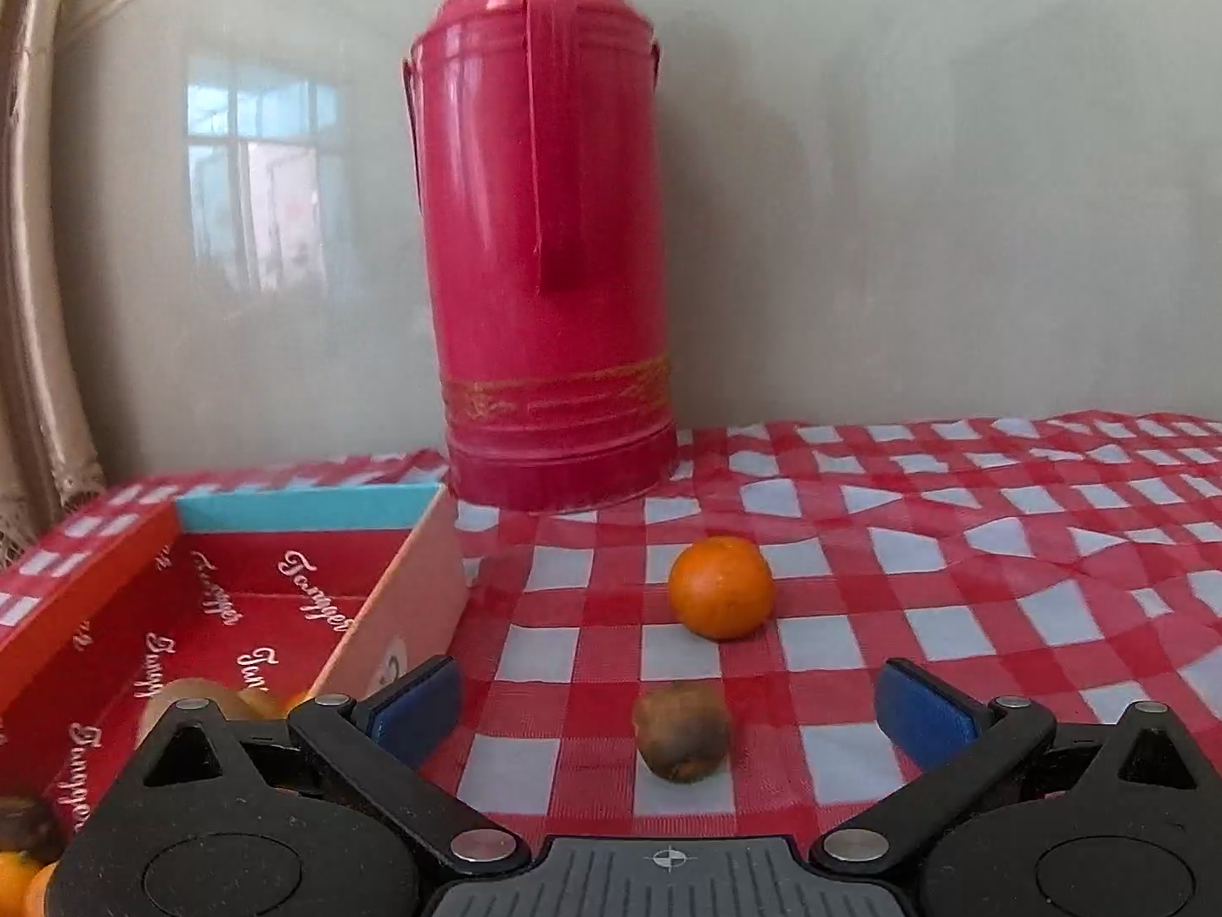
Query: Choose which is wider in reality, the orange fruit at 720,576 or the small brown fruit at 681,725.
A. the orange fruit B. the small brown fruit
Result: A
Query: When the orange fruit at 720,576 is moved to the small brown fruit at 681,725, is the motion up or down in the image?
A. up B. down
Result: B
